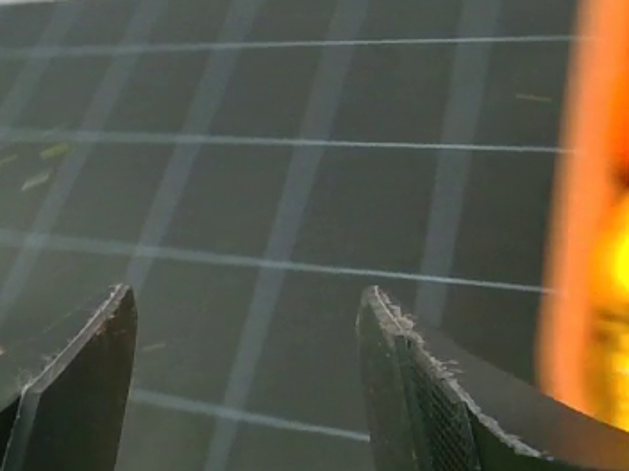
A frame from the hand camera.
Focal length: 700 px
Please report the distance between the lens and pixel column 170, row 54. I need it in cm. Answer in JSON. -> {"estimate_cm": 63.4}
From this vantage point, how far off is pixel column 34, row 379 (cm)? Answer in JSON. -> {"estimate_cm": 9.0}
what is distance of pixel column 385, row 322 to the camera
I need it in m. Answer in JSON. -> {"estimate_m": 0.128}
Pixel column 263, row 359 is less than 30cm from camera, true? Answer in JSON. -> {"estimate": false}
